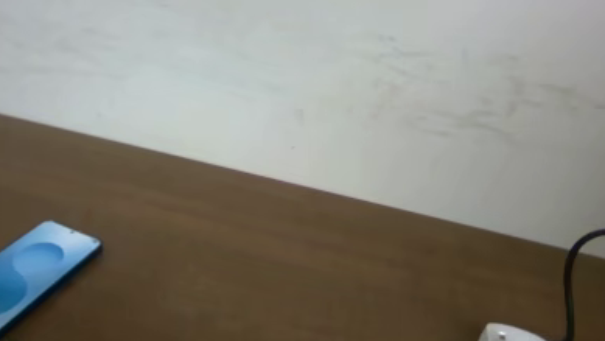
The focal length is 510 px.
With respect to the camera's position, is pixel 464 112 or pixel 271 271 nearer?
pixel 271 271

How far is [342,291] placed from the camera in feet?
1.661

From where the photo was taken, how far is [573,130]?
565 millimetres

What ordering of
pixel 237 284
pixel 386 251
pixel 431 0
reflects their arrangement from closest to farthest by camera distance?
pixel 237 284 → pixel 431 0 → pixel 386 251

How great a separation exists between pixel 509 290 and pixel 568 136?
18.1 cm

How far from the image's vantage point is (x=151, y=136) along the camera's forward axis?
0.666 meters

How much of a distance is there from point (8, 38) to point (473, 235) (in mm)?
640

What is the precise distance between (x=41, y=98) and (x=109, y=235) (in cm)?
27.1

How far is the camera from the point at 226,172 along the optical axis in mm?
660

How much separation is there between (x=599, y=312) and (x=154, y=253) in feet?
1.553

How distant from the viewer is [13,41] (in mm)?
634

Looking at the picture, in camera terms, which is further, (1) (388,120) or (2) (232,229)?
(1) (388,120)

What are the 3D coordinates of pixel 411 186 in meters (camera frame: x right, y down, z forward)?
(0.134, 0.020, 0.634)

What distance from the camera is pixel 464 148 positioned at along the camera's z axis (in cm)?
59.7

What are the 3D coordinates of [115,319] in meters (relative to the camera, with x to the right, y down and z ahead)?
(-0.163, 0.130, 0.427)

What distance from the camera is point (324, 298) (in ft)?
1.618

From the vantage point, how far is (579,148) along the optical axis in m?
0.573

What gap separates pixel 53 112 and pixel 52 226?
23.7 centimetres

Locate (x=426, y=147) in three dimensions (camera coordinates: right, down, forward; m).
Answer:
(0.146, -0.027, 0.605)

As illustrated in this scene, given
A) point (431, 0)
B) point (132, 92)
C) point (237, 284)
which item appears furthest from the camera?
point (132, 92)

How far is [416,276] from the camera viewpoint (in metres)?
0.544

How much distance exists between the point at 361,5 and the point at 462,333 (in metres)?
0.346

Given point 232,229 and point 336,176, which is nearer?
point 232,229
